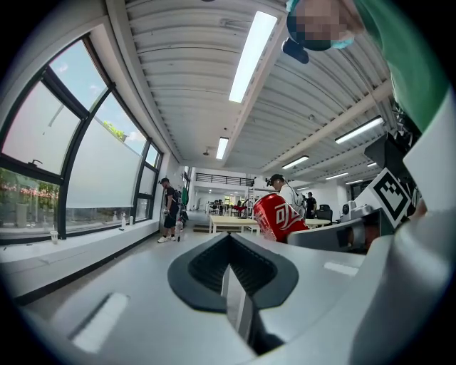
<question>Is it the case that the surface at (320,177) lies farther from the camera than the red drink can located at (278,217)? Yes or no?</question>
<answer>Yes.</answer>
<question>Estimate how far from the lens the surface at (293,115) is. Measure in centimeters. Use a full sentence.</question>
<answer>From where the picture was taken, the surface at (293,115) is about 177.9cm away.</answer>
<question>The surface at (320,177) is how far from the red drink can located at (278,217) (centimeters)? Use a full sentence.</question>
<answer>Between the red drink can located at (278,217) and the surface at (320,177), the distance is 623.4cm.</answer>
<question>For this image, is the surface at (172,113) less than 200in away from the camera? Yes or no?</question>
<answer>Yes.</answer>
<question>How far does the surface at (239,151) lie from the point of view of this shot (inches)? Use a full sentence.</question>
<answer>Measured from the camera, the surface at (239,151) is 140.6in away.</answer>
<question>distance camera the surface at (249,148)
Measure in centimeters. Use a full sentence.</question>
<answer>Seen from the camera, the surface at (249,148) lies at a depth of 333.3cm.</answer>
